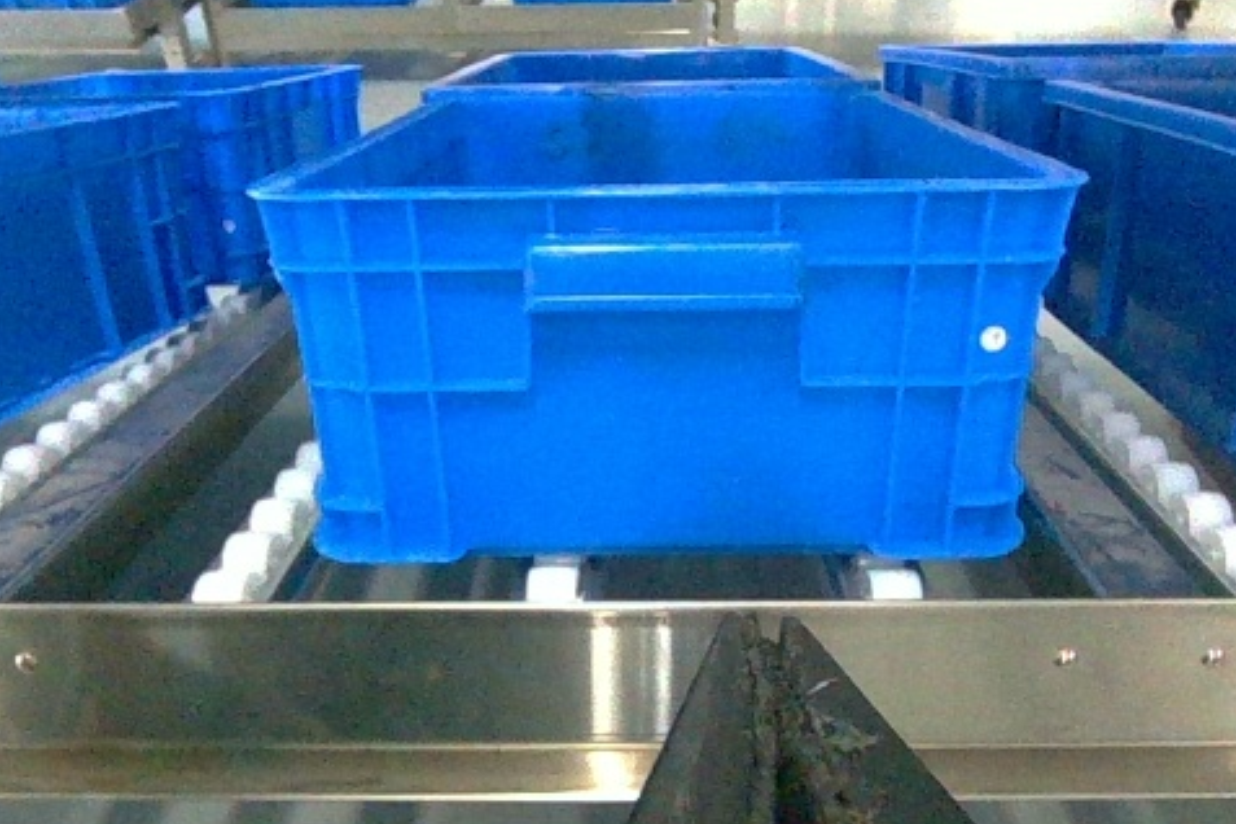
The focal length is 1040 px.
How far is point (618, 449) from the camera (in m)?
0.425
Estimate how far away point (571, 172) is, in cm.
78.1
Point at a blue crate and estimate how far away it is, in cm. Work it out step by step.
Location: (558, 288)
Endpoints: (300, 325), (1036, 318)
Apparent size = sqrt((1036 - 300)^2 + (325 - 318)^2) = 736 px
Actual size ≈ 28.9 cm
Depth = focal length * actual size / apparent size = 1040 * 28.9 / 736 = 40.8 cm
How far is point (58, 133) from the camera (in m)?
0.647
